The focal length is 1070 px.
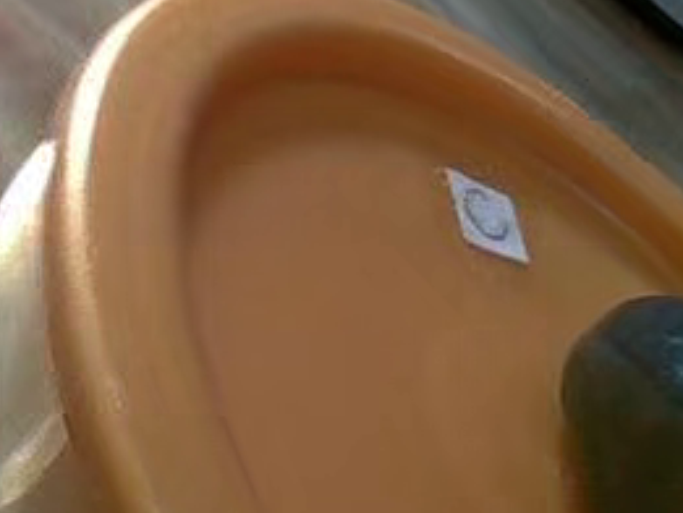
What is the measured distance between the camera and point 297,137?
12.1cm

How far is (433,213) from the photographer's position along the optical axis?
0.131 meters

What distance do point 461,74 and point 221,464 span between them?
0.316ft

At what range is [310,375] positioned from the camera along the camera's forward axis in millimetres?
97

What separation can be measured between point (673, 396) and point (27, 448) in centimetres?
5.3

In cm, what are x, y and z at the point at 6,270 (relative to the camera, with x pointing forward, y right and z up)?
(8.0, -2.6, -0.1)

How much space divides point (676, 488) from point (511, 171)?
0.072 meters

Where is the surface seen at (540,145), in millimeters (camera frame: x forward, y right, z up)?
(159, 28, 16)

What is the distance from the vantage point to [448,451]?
102 millimetres

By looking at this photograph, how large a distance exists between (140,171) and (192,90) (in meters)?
0.018

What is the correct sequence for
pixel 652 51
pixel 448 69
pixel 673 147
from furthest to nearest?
pixel 652 51 > pixel 673 147 > pixel 448 69

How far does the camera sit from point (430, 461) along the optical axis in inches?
3.90

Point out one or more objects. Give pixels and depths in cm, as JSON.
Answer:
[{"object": "container", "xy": [422, 448], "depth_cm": 10.0}]

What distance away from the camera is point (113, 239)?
0.223 feet

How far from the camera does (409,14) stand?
0.470ft

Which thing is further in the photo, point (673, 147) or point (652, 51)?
point (652, 51)

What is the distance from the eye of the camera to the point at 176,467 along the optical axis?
0.191ft

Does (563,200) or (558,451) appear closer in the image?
(558,451)
